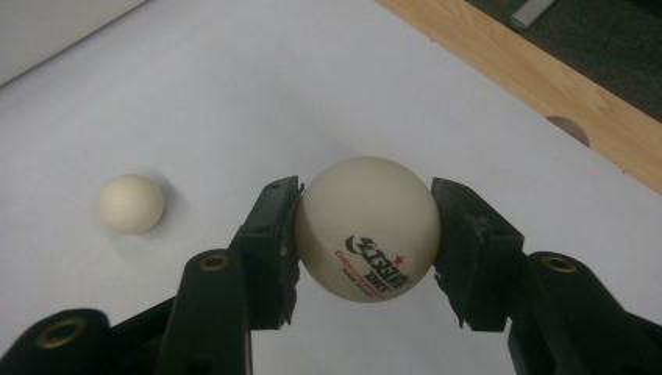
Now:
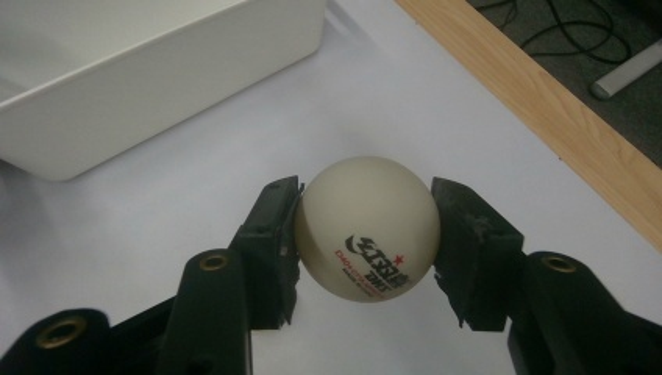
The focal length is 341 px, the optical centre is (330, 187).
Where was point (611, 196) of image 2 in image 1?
[489, 71]
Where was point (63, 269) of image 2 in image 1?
out of view
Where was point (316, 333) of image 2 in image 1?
[209, 228]
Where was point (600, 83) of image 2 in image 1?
[516, 16]
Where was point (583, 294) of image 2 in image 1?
on the gripper
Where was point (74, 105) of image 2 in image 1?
out of view
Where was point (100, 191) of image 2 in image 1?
out of view
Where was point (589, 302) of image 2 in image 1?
on the gripper
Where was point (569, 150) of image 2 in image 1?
[446, 37]
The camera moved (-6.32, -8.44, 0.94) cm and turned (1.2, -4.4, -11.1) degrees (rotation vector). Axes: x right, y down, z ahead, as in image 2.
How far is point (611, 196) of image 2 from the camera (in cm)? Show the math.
Same point in image 1: (489, 71)
Lens distortion: small
With the camera's turn undone = (489, 71) rotated by (-1.2, 4.4, 11.1) degrees = (541, 111)
Shift in y = 111 − 196 = -85 px
Pixels from centre = 111 − 187 = -76 px
Depth = (focal length × move down − pixels from centre × move ahead) / shift = (341 × (-8.44) − (-76) × 0.94) / (-85) = (-2878.04 − (-71.44)) / (-85) = -2806.6 / (-85) = 33.0 cm
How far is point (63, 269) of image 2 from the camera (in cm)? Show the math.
Same point in image 1: out of view, so can't triangulate
Estimated depth ≈ 24.3 cm
